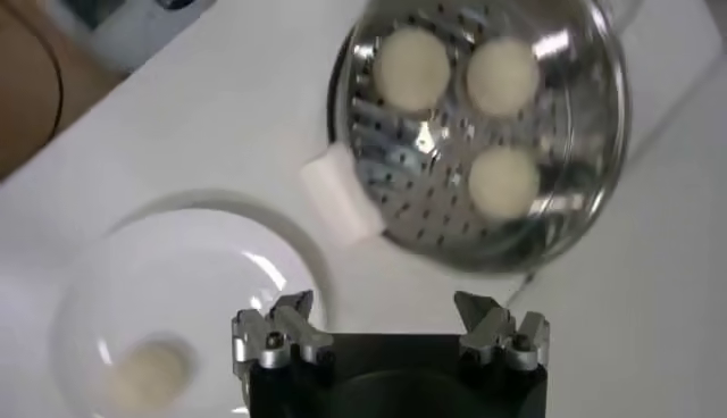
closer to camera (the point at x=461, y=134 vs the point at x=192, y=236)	point at x=461, y=134
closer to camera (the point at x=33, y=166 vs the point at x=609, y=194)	point at x=609, y=194
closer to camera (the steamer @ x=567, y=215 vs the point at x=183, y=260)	steamer @ x=567, y=215
